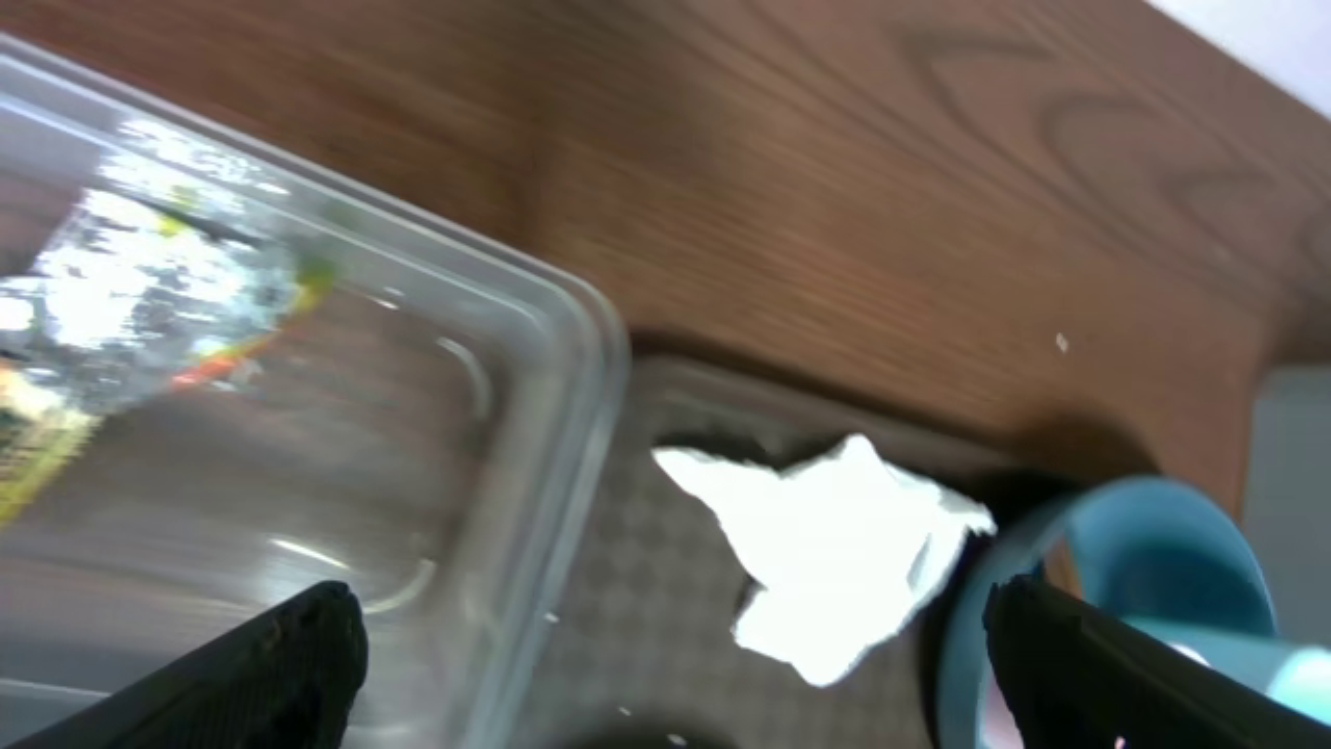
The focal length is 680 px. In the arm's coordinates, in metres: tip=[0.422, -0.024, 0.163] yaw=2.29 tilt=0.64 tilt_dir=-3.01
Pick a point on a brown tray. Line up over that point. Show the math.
Brown tray: pixel (645, 673)
Where the gripper would land: (492, 493)
Gap right in the picture ≈ 0.061 m
Gap up in the picture ≈ -0.073 m
Picture right, in the arm's axes = (cos(yaw), sin(yaw)) = (cos(2.29), sin(2.29)) = (-0.659, 0.752)
Picture up, in the arm's axes = (-sin(yaw), cos(yaw)) = (-0.752, -0.659)
Move = gap right * picture right + gap up * picture up = 0.061 * (-0.659, 0.752) + (-0.073) * (-0.752, -0.659) = (0.015, 0.094) m
Target = tip + move = (0.422, -0.024) + (0.015, 0.094) = (0.437, 0.070) m
Length of the move = sqrt(0.015^2 + 0.094^2) = 0.095 m
Already lined up (within 0.02 m)? 0.095 >= 0.02, so no
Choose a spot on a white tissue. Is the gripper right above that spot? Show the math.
White tissue: pixel (843, 527)
Where the gripper would land: (492, 493)
Gap right in the picture ≈ 0.142 m
Gap up in the picture ≈ -0.017 m
Picture right, in the arm's axes = (cos(yaw), sin(yaw)) = (cos(2.29), sin(2.29)) = (-0.659, 0.752)
Picture up, in the arm's axes = (-sin(yaw), cos(yaw)) = (-0.752, -0.659)
Move = gap right * picture right + gap up * picture up = 0.142 * (-0.659, 0.752) + (-0.017) * (-0.752, -0.659) = (-0.081, 0.118) m
Target = tip + move = (0.422, -0.024) + (-0.081, 0.118) = (0.341, 0.094) m
Length of the move = sqrt((-0.081)^2 + 0.118^2) = 0.143 m
Lined up (within 0.02 m)? 0.143 >= 0.02, so no
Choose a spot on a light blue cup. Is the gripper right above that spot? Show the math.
Light blue cup: pixel (1161, 554)
Where the gripper would land: (492, 493)
Gap right in the picture ≈ 0.335 m
Gap up in the picture ≈ -0.039 m
Picture right, in the arm's axes = (cos(yaw), sin(yaw)) = (cos(2.29), sin(2.29)) = (-0.659, 0.752)
Picture up, in the arm's axes = (-sin(yaw), cos(yaw)) = (-0.752, -0.659)
Move = gap right * picture right + gap up * picture up = 0.335 * (-0.659, 0.752) + (-0.039) * (-0.752, -0.659) = (-0.191, 0.278) m
Target = tip + move = (0.422, -0.024) + (-0.191, 0.278) = (0.231, 0.254) m
Length of the move = sqrt((-0.191)^2 + 0.278^2) = 0.337 m
Lined up (within 0.02 m)? 0.337 >= 0.02, so no
